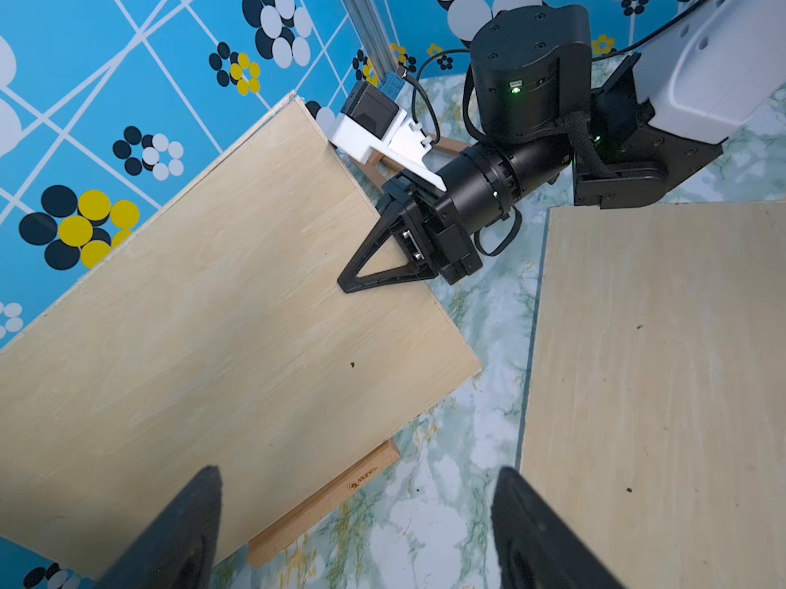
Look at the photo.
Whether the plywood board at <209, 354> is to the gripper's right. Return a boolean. False
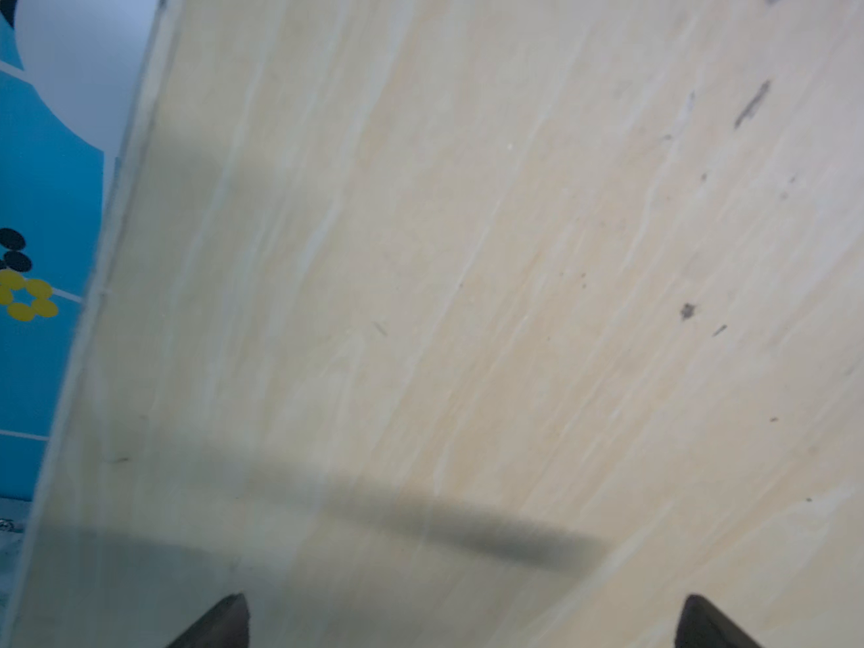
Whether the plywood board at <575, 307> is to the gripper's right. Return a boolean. True
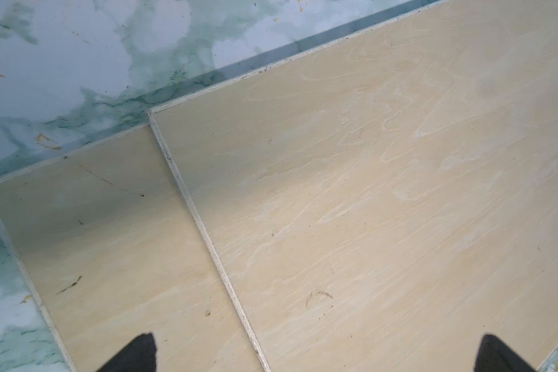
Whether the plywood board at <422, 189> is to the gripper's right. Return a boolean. True
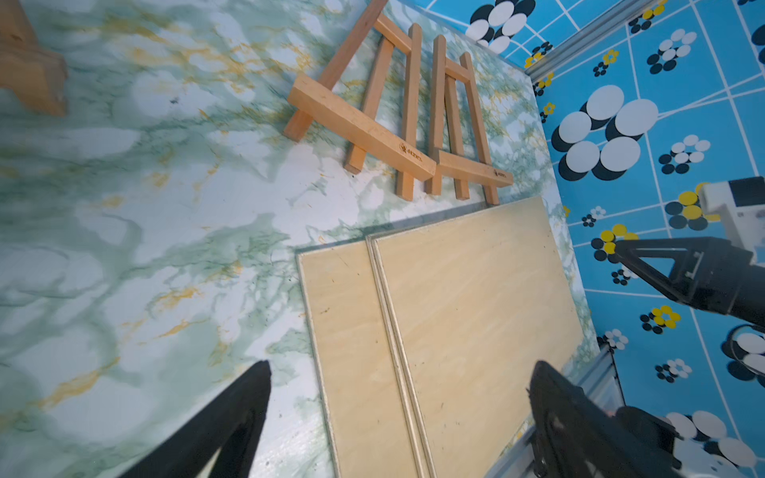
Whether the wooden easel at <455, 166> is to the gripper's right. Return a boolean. True
